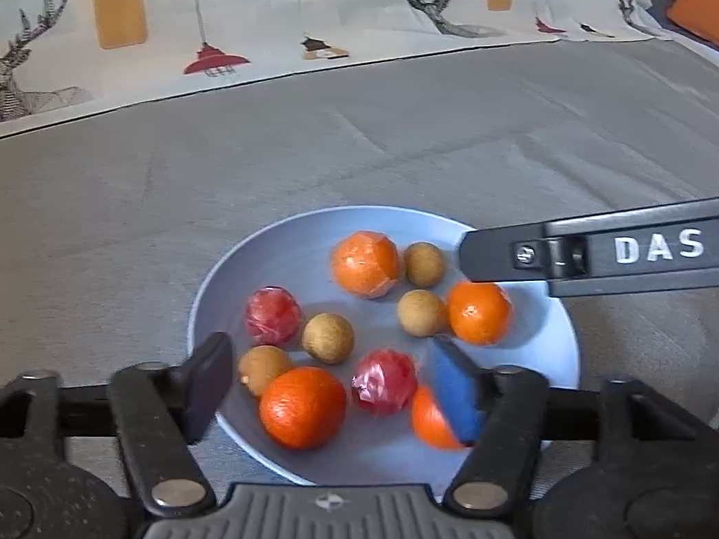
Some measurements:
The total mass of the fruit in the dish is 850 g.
> the red wrapped fruit seen at [386, 381], width
Use centimeters. Format: JSON
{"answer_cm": 3.0}
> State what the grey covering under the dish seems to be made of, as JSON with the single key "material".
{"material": "fabric"}
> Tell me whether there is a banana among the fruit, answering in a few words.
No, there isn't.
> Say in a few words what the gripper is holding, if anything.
Nothing, it's empty.
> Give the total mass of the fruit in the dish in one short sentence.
The fruit in the dish has a total mass of 850 g.
